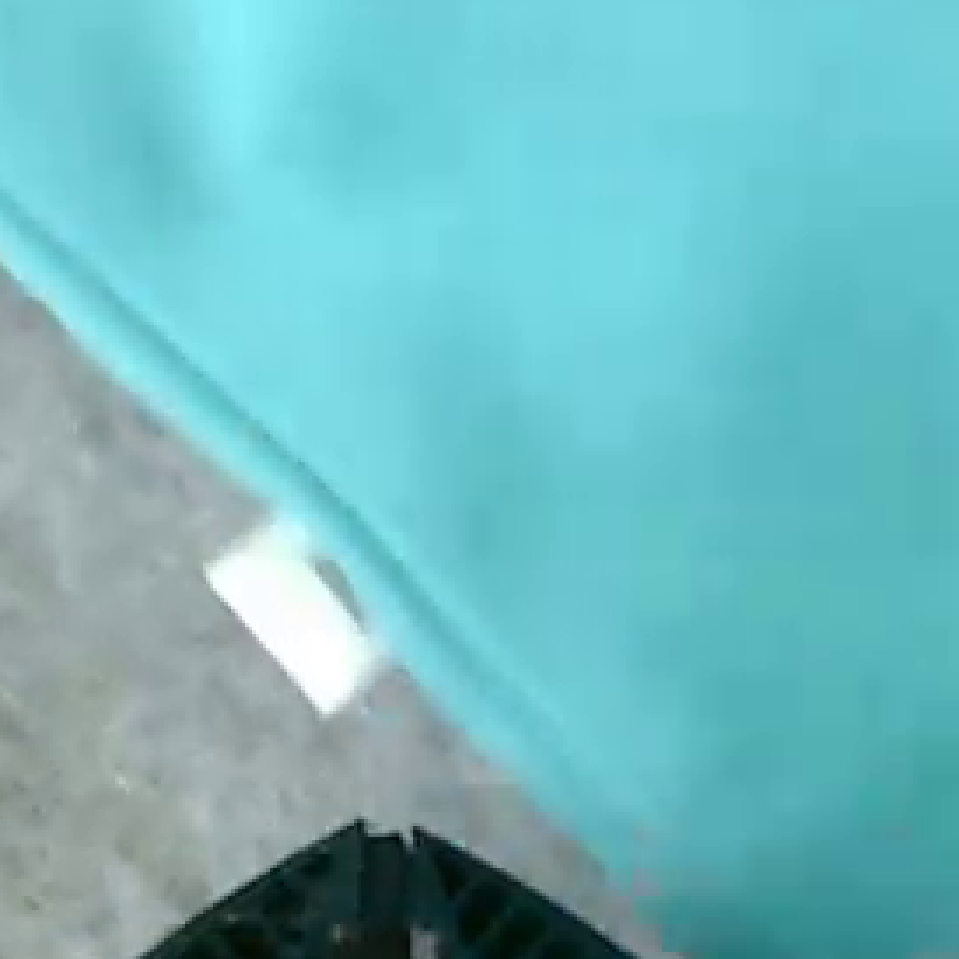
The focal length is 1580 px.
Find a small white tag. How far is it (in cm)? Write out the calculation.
Position in the image: (288, 621)
Endpoints: (238, 540), (367, 688)
Size in pixels = √((367 - 238)² + (688 - 540)²) = 196 px
Actual size ≈ 1.9 cm
Depth = focal length × actual size / size in pixels = 1580 × 1.9 / 196 = 15.3 cm
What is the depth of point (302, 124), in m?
0.12
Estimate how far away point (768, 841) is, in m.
0.15
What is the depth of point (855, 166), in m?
0.11
